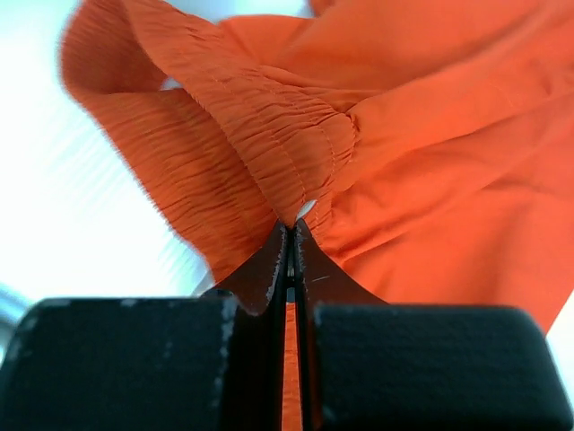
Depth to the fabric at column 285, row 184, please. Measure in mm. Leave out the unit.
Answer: 169
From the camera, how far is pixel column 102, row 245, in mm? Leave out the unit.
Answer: 213
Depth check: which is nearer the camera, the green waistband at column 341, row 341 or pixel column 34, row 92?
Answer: not in the image
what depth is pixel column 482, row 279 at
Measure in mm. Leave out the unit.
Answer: 250
